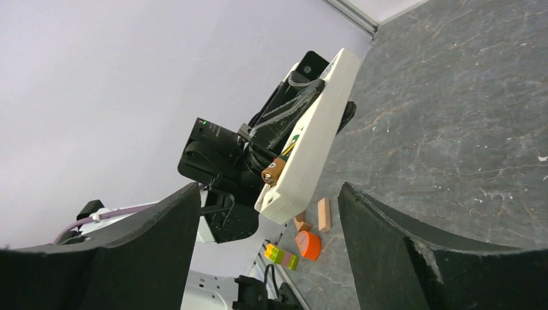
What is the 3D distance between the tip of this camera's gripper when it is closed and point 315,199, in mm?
561

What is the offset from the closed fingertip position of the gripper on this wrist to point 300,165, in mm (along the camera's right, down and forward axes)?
(16, -12, -5)

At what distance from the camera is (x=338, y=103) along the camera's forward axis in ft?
0.592

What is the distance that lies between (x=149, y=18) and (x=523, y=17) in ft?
2.418

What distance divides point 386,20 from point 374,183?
529mm

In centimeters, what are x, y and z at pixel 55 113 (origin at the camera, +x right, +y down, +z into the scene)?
(-51.2, -10.1, 65.4)

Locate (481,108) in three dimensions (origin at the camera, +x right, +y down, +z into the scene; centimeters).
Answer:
(29.5, -6.7, 39.2)

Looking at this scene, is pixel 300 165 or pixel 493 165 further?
pixel 493 165

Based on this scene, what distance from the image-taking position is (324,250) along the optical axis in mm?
570

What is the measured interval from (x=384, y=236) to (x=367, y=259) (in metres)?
0.020

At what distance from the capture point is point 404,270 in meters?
0.076

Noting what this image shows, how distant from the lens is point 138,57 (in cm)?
69.0

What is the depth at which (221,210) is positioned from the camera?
35.9 centimetres

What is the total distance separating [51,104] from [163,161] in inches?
11.03

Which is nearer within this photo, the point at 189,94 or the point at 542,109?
the point at 542,109

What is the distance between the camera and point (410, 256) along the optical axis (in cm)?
7.3

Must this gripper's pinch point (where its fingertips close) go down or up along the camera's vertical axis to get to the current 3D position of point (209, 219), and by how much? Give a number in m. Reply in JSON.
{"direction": "down", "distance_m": 0.067}

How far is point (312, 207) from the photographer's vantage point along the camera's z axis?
26.87 inches

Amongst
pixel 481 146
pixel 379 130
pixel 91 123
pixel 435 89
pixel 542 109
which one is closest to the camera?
pixel 542 109

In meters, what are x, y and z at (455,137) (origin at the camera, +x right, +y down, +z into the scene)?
(0.269, -0.027, 0.408)

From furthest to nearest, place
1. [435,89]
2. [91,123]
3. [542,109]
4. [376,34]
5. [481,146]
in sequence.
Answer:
1. [376,34]
2. [91,123]
3. [435,89]
4. [481,146]
5. [542,109]

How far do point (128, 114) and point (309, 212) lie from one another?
514mm

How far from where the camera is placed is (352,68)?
20.8 centimetres

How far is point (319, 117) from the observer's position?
0.167 metres

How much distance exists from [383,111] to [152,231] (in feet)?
1.930

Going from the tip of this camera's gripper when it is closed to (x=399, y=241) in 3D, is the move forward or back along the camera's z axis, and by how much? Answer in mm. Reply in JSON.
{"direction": "back", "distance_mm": 71}
